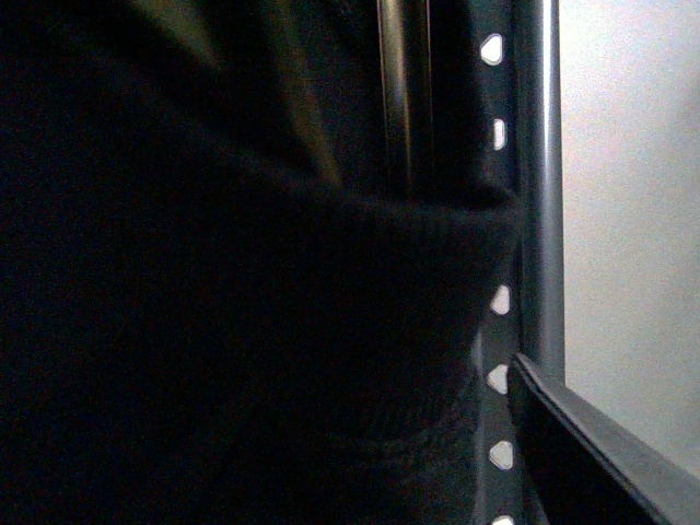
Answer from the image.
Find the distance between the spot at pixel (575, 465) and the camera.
I'd estimate 75 mm.

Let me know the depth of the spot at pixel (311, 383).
66 mm.

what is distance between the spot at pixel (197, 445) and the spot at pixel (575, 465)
roughly 65 mm

